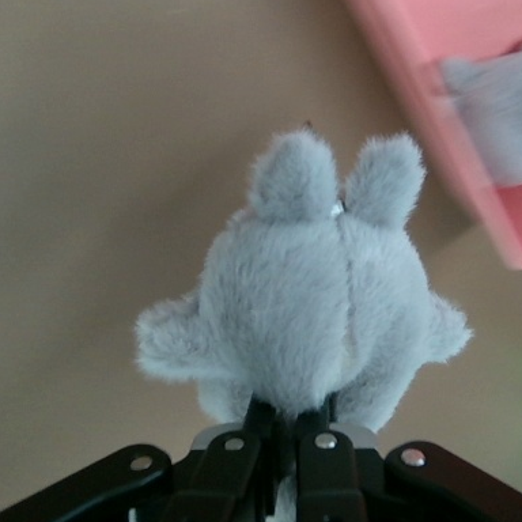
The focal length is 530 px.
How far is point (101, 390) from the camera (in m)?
0.413
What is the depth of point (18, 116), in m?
0.317
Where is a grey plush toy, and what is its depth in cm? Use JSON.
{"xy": [313, 306], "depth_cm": 13.0}
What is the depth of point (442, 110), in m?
0.290
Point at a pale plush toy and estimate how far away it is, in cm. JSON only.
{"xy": [515, 103], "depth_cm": 33.6}
